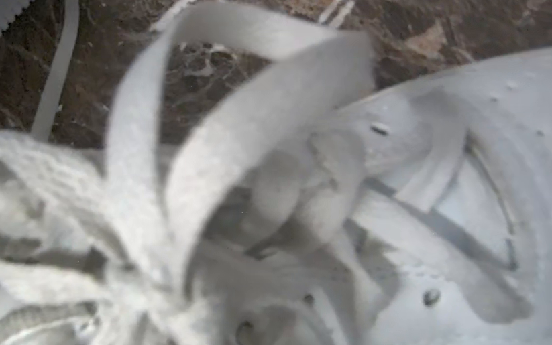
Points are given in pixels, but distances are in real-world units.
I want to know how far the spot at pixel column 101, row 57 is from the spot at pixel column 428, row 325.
16.0 centimeters.
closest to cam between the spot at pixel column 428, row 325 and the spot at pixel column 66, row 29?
The spot at pixel column 428, row 325.
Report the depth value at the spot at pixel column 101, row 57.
19.2 centimeters.
